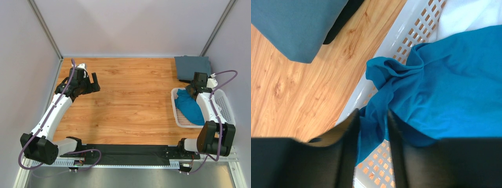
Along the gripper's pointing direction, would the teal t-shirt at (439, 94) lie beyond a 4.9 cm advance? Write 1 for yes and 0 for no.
0
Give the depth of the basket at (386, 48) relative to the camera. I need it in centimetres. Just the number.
14.9
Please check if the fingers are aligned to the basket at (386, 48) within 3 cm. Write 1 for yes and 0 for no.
0
